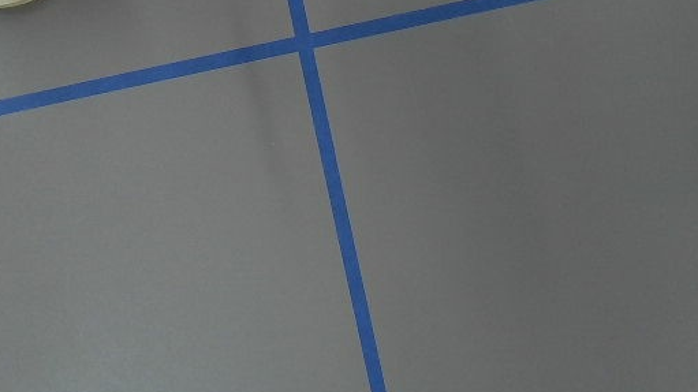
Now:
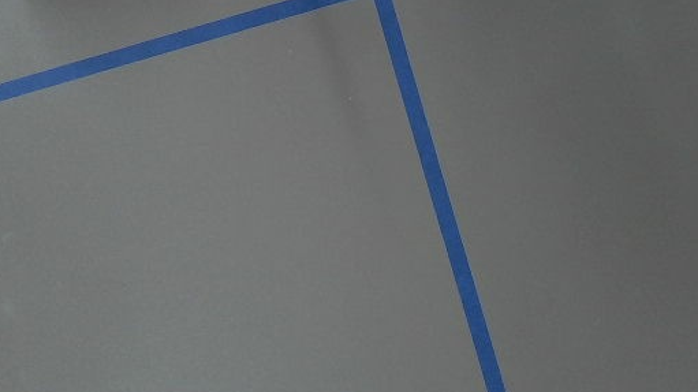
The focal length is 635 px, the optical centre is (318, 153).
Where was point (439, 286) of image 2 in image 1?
[338, 310]
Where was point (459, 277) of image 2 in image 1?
[356, 304]
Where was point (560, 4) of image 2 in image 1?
[462, 74]
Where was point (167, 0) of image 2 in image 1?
[114, 44]
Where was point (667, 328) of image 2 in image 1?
[528, 356]
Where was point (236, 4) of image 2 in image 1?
[177, 52]
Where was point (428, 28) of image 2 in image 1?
[345, 86]
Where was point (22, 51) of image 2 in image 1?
out of view
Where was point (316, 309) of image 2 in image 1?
[232, 323]
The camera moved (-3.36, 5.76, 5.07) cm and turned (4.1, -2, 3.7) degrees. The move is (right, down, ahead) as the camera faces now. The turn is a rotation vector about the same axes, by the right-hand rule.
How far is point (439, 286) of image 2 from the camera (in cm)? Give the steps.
Match in image 1: (338, 310)
Lens distortion: small
With the camera's turn undone = (338, 310) rotated by (-4.1, 2, -3.7) degrees = (373, 357)
Shift in y = 357 - 286 = 71 px
Pixels from centre = 357 - 153 = 204 px
Depth = (focal length · move down - pixels from centre · move ahead) / shift = (635 · 5.76 - 204 · 5.07) / 71 = (3657.6 - 1034.28) / 71 = 2623.32 / 71 = 36.9 cm
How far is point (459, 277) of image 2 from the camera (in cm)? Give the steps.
Match in image 1: (356, 304)
Lens distortion: small
With the camera's turn undone = (356, 304) rotated by (-4.1, 2, -3.7) degrees = (391, 350)
Shift in y = 350 - 277 = 73 px
Pixels from centre = 350 - 153 = 197 px
Depth = (focal length · move down - pixels from centre · move ahead) / shift = (635 · 5.76 - 197 · 5.07) / 73 = (3657.6 - 998.79) / 73 = 2658.81 / 73 = 36.4 cm
